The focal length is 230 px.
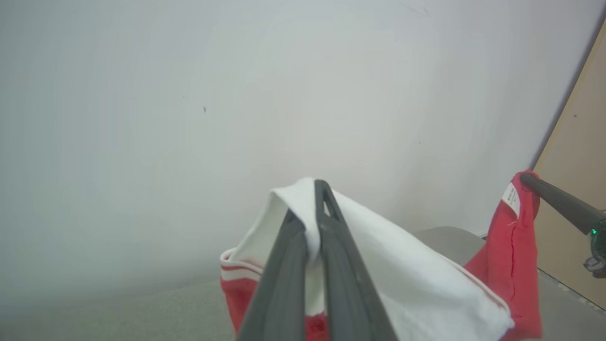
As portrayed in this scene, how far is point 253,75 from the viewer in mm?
419

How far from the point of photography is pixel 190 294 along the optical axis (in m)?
0.34

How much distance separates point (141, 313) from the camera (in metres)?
0.30

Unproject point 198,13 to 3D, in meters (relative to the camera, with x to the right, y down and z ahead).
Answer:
(-0.162, -0.257, 0.347)

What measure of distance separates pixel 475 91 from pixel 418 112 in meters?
0.24

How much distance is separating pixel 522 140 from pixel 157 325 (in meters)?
1.25

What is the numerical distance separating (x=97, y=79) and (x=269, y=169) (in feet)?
1.04

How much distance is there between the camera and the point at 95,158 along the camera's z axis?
355 mm

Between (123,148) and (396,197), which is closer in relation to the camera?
(123,148)

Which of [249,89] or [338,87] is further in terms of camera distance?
[338,87]

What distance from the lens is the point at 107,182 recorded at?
1.228 feet

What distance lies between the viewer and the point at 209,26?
36.0 centimetres

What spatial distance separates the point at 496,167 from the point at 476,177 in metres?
0.13

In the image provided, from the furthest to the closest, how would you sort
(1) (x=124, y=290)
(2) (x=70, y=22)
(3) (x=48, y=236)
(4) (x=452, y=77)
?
(4) (x=452, y=77), (1) (x=124, y=290), (3) (x=48, y=236), (2) (x=70, y=22)

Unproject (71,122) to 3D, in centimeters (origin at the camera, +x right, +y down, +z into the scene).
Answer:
(-34.6, -8.5, 32.6)

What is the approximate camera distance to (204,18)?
0.35m

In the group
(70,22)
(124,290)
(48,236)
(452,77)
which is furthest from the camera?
(452,77)

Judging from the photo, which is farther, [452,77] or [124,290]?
[452,77]

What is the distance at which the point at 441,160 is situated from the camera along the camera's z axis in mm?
709

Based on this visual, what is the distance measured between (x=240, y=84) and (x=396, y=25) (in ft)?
1.22

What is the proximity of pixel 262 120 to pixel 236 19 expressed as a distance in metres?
0.17

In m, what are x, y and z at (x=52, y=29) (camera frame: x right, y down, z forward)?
(-0.334, -0.200, 0.281)

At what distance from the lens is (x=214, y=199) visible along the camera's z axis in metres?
0.47
